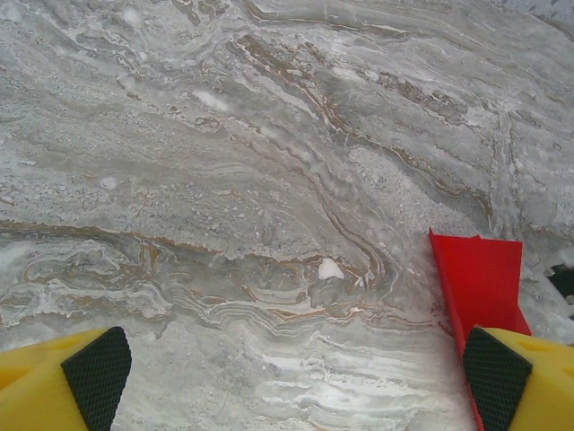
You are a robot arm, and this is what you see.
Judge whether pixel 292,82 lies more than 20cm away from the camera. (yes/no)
Yes.
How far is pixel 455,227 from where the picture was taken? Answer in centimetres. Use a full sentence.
Relative to the camera, pixel 455,227 sits at a depth of 34.2cm.
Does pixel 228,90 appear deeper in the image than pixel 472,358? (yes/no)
Yes.
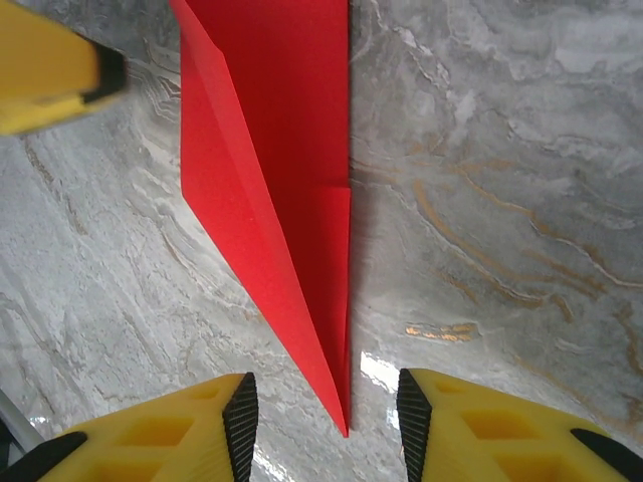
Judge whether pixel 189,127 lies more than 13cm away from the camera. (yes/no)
Yes.
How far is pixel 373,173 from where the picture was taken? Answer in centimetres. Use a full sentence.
Relative to the camera, pixel 373,173 sits at a depth of 13.9cm.
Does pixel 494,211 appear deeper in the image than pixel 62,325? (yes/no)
No.
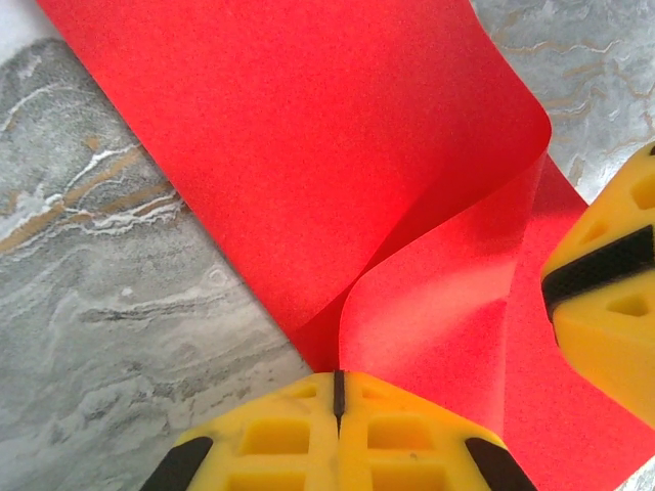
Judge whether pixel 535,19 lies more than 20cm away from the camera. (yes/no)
No.
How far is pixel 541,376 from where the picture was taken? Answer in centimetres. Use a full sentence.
Relative to the camera, pixel 541,376 sits at a depth of 12.0cm.
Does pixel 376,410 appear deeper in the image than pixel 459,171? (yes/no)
No.
